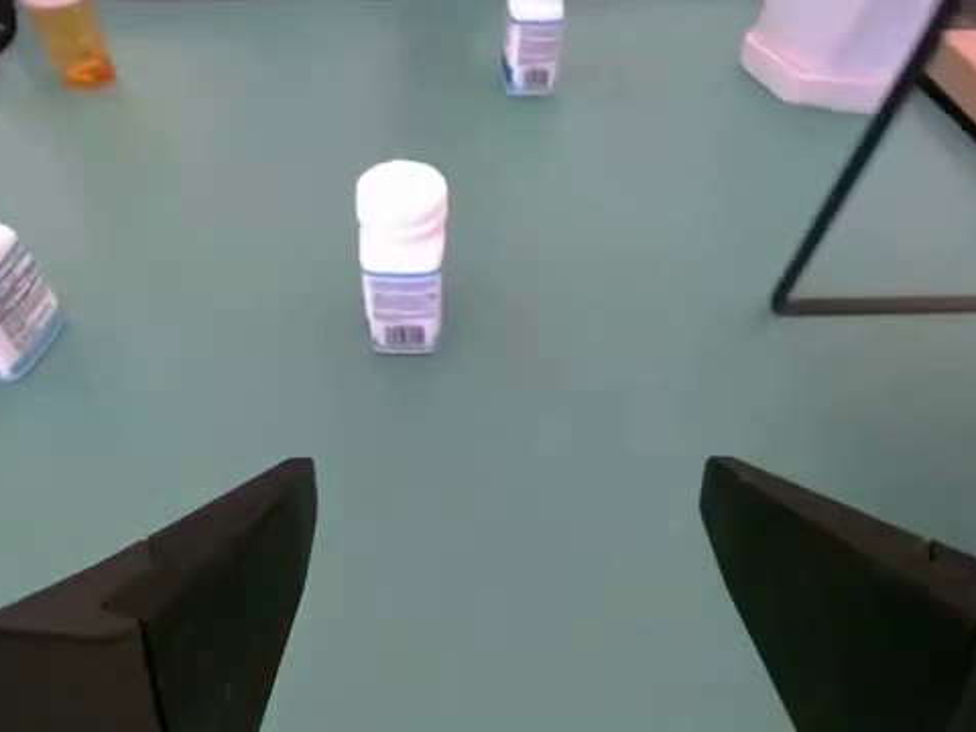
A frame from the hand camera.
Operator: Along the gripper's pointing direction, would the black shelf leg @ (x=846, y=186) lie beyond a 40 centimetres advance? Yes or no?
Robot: no
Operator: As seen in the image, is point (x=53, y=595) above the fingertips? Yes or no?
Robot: no
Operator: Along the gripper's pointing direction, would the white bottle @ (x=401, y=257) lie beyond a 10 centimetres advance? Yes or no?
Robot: yes
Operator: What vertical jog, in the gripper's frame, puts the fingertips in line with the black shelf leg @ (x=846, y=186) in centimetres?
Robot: 3.1 centimetres up
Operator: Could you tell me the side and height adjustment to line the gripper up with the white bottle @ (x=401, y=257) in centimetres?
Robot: 2.9 centimetres to the left, 0.2 centimetres up
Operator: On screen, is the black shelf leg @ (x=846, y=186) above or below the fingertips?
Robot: above
